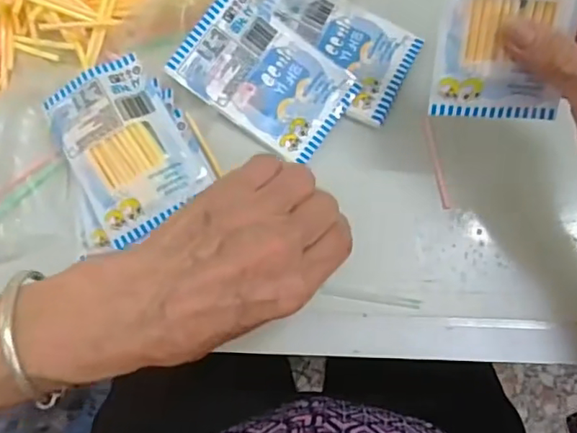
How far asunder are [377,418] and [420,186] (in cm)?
16.8

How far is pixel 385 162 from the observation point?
0.354 m

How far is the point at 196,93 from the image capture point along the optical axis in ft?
1.179

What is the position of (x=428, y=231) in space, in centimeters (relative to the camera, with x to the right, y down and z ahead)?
(8.7, 0.9, 34.3)

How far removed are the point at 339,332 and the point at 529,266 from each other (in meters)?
0.125

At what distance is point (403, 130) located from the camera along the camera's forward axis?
353 mm

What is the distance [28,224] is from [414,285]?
0.238 metres

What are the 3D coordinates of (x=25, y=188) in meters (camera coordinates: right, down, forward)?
(-0.162, -0.018, 0.371)

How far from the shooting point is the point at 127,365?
252mm

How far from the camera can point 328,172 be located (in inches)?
14.02

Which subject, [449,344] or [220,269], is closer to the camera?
[220,269]

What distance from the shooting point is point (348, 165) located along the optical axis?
35.6cm

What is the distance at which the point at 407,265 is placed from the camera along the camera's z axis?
1.123ft

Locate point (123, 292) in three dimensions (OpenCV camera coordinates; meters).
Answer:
(-0.070, 0.032, 0.250)

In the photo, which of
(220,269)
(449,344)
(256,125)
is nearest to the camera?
(220,269)

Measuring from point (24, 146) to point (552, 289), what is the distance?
1.121ft

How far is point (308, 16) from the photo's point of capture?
1.224 ft

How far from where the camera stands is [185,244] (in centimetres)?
26.1

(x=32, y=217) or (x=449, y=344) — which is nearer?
(x=449, y=344)

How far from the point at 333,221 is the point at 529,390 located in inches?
30.46

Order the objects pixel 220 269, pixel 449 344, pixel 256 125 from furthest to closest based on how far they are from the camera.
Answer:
pixel 256 125, pixel 449 344, pixel 220 269

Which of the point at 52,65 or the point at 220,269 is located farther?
the point at 52,65

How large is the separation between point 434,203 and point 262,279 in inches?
5.48
